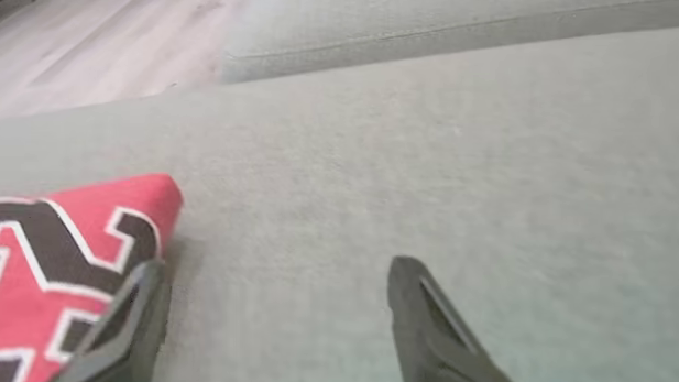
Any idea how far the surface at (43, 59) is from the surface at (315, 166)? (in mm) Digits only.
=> 1917
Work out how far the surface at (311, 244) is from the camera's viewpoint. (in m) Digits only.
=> 0.200
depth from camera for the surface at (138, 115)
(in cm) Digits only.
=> 35.0
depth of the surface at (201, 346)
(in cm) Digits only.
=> 16.9
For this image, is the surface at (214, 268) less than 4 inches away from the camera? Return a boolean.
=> false
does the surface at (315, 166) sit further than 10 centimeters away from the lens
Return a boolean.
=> true
